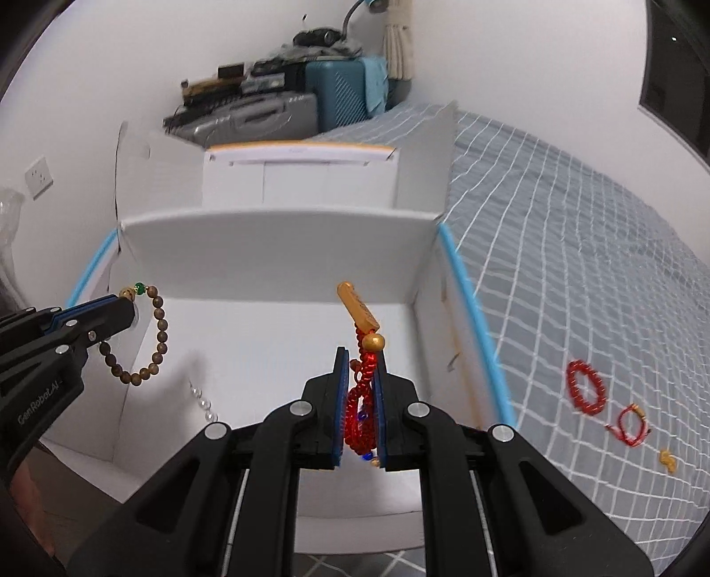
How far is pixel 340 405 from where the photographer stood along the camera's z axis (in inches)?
3.08

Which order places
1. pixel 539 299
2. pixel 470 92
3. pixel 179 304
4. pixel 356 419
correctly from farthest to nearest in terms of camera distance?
1. pixel 470 92
2. pixel 539 299
3. pixel 179 304
4. pixel 356 419

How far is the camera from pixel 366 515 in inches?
6.54

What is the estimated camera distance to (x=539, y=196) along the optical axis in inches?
23.40

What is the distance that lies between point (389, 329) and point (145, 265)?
0.293 m

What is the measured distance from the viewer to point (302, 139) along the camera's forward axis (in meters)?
0.754

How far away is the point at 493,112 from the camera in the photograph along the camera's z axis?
2.750 ft

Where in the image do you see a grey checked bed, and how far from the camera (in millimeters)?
(577,222), 536 millimeters

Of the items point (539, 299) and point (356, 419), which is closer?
point (356, 419)

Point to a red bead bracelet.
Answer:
(585, 386)

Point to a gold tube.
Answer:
[358,307]

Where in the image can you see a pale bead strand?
[202, 400]

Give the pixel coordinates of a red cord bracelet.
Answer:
(628, 426)

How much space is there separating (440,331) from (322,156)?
0.342m

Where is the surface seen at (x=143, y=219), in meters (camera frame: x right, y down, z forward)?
(-0.222, -0.071, 0.204)

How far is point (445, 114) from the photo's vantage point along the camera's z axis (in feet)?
0.725

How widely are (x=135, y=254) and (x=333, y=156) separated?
0.329 meters

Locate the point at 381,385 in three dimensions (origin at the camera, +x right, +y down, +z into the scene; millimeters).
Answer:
(6, 32, 87)

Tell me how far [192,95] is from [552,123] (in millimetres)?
1227

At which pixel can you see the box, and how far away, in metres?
(275, 253), 0.249 metres

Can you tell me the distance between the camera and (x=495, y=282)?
1.147 feet

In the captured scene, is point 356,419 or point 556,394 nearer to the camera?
point 356,419

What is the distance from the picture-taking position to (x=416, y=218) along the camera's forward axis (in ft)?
0.750
